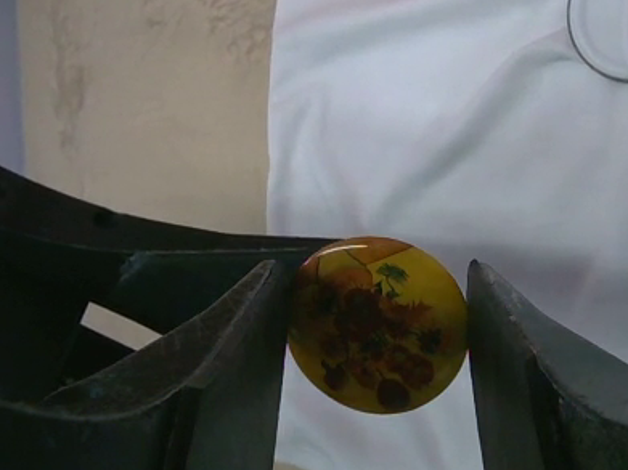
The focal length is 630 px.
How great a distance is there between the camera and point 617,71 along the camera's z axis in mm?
181

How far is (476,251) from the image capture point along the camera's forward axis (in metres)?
0.238

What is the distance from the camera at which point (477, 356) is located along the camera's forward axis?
0.131m

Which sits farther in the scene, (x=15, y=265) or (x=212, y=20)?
(x=212, y=20)

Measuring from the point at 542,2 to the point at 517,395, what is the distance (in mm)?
157

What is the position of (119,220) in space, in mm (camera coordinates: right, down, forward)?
(-57, -5, 193)

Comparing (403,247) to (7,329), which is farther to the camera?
(7,329)

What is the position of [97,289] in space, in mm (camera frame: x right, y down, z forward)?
(-64, 16, 197)

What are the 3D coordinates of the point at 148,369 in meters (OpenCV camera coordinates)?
(-0.022, 0.018, 0.088)

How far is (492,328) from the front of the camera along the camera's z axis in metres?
0.113

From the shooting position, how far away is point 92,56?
52.7cm

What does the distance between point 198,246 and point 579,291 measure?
0.124m

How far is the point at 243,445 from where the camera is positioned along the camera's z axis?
9.9 centimetres

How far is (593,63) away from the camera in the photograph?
0.615ft

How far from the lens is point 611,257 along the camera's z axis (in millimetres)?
194

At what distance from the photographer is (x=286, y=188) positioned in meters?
0.326

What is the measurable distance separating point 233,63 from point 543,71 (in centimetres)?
20.5

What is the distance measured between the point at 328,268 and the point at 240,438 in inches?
2.08

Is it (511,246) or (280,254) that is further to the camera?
(511,246)

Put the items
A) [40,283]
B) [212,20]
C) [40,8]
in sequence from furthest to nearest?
1. [40,8]
2. [212,20]
3. [40,283]

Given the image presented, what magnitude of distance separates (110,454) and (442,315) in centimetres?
9.6

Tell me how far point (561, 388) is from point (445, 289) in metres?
0.066

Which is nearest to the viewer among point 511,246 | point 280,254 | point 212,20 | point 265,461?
point 265,461
